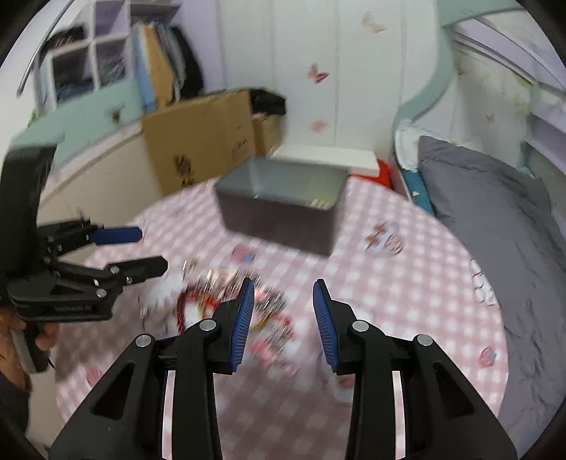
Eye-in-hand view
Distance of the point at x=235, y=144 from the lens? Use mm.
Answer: The camera is 874 millimeters from the point at x=235, y=144.
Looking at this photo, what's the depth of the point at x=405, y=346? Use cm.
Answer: 6.4 centimeters.
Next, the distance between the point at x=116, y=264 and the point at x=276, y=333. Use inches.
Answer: I get 5.6 inches.
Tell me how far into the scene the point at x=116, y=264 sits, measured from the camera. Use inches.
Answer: Looks like 4.8 inches.
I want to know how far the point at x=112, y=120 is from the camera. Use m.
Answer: That's 0.700 meters.
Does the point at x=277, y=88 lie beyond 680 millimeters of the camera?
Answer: yes
